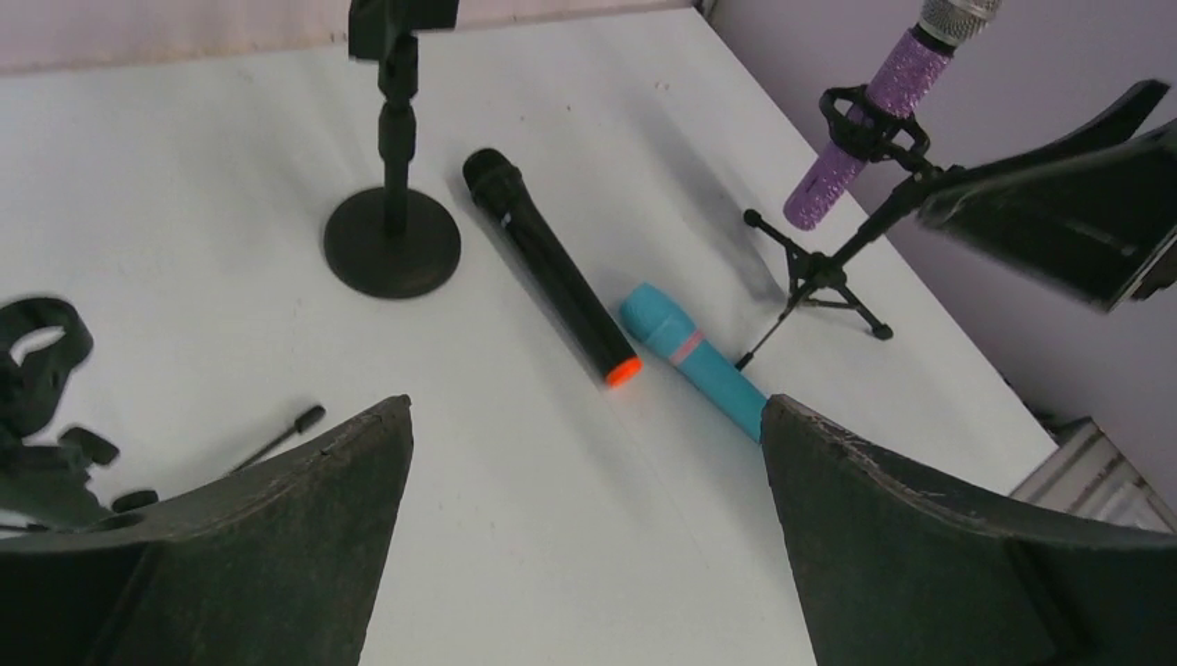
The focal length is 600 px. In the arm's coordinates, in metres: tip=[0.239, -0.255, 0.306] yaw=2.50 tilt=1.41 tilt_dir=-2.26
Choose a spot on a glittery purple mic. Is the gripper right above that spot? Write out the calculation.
Glittery purple mic: at (909, 72)
Spot straight below the gripper: (461, 583)
Gap right in the image ≈ 0.276 m
Gap up in the image ≈ 0.340 m
Image right, in the arm's axes = (cos(yaw), sin(yaw)) = (cos(2.50), sin(2.50)) = (-0.801, 0.598)
Image up, in the arm's axes = (-sin(yaw), cos(yaw)) = (-0.598, -0.801)
Move = gap right * image right + gap up * image up = 0.276 * (-0.801, 0.598) + 0.340 * (-0.598, -0.801) = (-0.424, -0.107) m
Target = tip + move = (0.239, -0.255) + (-0.424, -0.107) = (-0.185, -0.362) m
Length of the move = sqrt((-0.424)^2 + (-0.107)^2) = 0.437 m
Lined up (within 0.02 m)? 0.437 >= 0.02, so no
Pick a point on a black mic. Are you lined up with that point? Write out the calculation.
Black mic: at (496, 186)
Spot straight below the gripper: (461, 583)
Gap right in the image ≈ -0.009 m (as if seen from straight overhead; perspective puts the point's pixel right of the landing spot)
Gap up in the image ≈ 0.314 m
Image right, in the arm's axes = (cos(yaw), sin(yaw)) = (cos(2.50), sin(2.50)) = (-0.801, 0.598)
Image up, in the arm's axes = (-sin(yaw), cos(yaw)) = (-0.598, -0.801)
Move = gap right * image right + gap up * image up = -0.009 * (-0.801, 0.598) + 0.314 * (-0.598, -0.801) = (-0.181, -0.257) m
Target = tip + move = (0.239, -0.255) + (-0.181, -0.257) = (0.058, -0.512) m
Length of the move = sqrt((-0.181)^2 + (-0.257)^2) = 0.314 m
Lined up (within 0.02 m)? 0.314 >= 0.02, so no
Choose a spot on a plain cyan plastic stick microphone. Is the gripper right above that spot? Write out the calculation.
Plain cyan plastic stick microphone: at (655, 319)
Spot straight below the gripper: (461, 583)
Gap right in the image ≈ 0.135 m
Gap up in the image ≈ 0.206 m
Image right, in the arm's axes = (cos(yaw), sin(yaw)) = (cos(2.50), sin(2.50)) = (-0.801, 0.598)
Image up, in the arm's axes = (-sin(yaw), cos(yaw)) = (-0.598, -0.801)
Move = gap right * image right + gap up * image up = 0.135 * (-0.801, 0.598) + 0.206 * (-0.598, -0.801) = (-0.231, -0.084) m
Target = tip + move = (0.239, -0.255) + (-0.231, -0.084) = (0.008, -0.339) m
Length of the move = sqrt((-0.231)^2 + (-0.084)^2) = 0.246 m
Lined up (within 0.02 m)? 0.246 >= 0.02, so no
